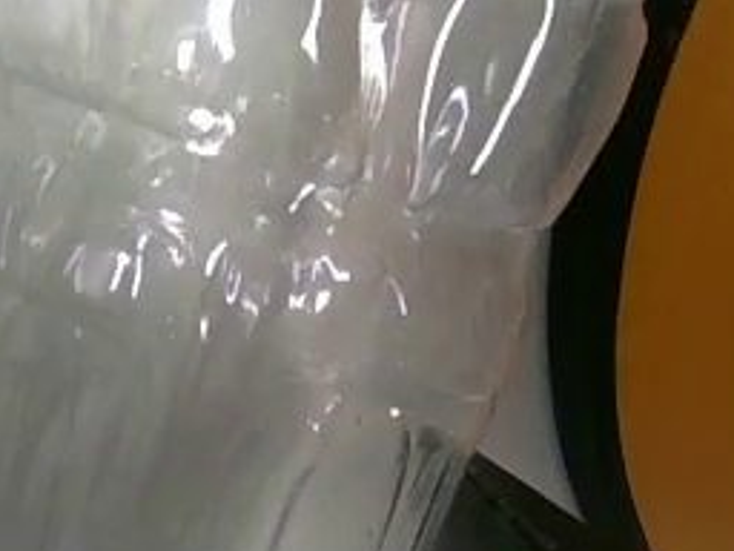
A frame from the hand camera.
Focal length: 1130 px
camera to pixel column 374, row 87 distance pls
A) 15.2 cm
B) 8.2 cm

A

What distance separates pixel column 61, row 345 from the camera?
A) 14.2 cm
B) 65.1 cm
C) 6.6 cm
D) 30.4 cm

A

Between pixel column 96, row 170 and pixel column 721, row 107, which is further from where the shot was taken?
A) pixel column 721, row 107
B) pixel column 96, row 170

A

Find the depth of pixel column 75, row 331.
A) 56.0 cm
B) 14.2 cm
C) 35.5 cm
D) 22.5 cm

B

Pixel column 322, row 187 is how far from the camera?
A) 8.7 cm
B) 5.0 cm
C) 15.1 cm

C

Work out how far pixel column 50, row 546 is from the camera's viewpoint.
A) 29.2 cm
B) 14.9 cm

B

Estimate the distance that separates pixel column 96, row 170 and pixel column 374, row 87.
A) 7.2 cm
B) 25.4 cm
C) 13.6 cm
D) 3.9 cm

D

